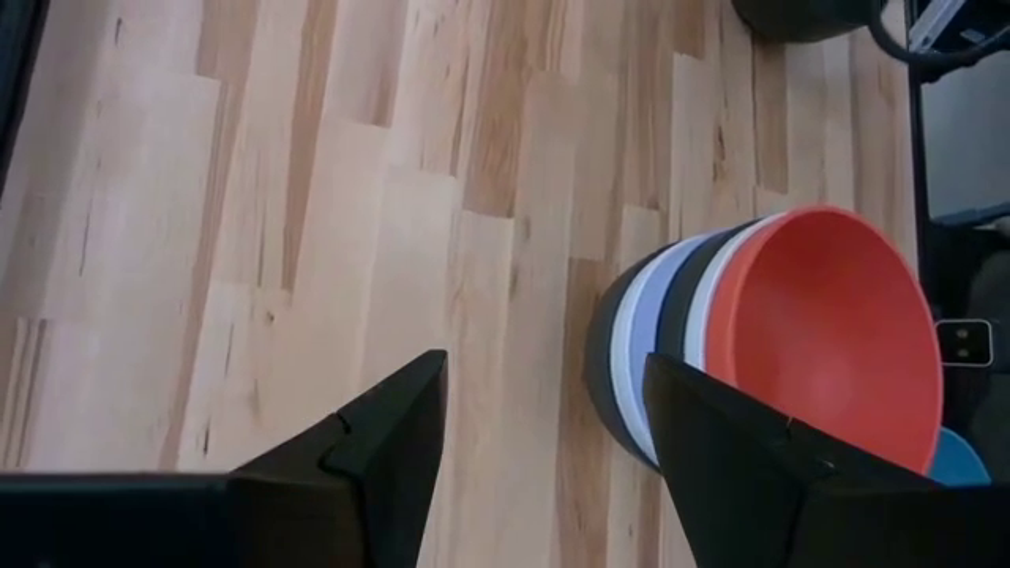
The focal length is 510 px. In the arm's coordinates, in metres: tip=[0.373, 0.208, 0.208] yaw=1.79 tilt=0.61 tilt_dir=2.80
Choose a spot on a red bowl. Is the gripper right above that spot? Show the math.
Red bowl: at (818, 333)
Where the gripper would land: (400, 374)
Gap right in the picture ≈ 0.231 m
Gap up in the picture ≈ 0.023 m
Picture right, in the arm's axes = (cos(yaw), sin(yaw)) = (cos(1.79), sin(1.79)) = (-0.217, 0.976)
Picture up, in the arm's axes = (-sin(yaw), cos(yaw)) = (-0.976, -0.217)
Move = gap right × picture right + gap up × picture up = 0.231 × (-0.217, 0.976) + 0.023 × (-0.976, -0.217) = (-0.073, 0.220) m
Goal = tip + move = (0.373, 0.208) + (-0.073, 0.220) = (0.300, 0.428) m
Distance to move = √((-0.073)² + 0.220²) = 0.232 m
Lined up (within 0.02 m)? 0.232 ≥ 0.02, so no
